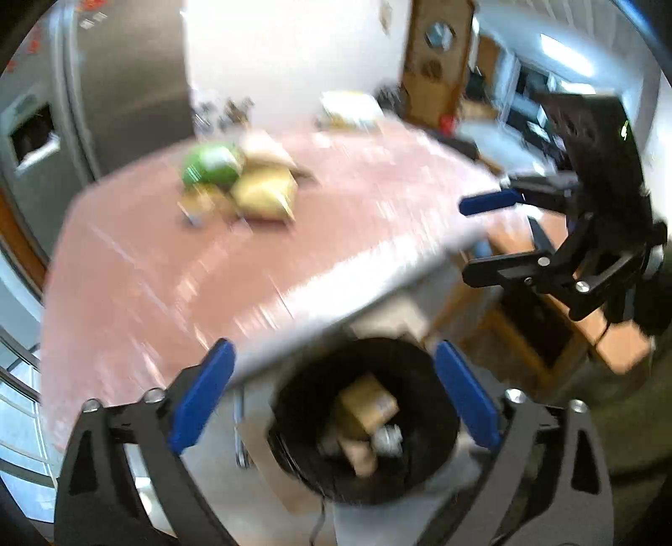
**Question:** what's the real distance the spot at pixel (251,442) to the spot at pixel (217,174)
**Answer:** About 51 centimeters.

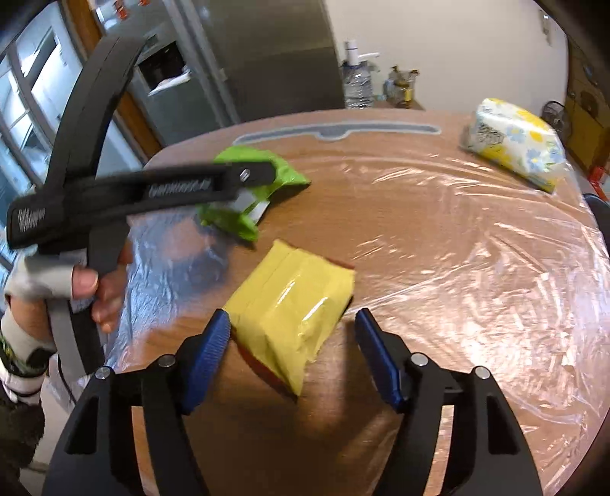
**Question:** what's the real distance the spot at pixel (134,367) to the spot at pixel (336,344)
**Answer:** About 16 centimeters.

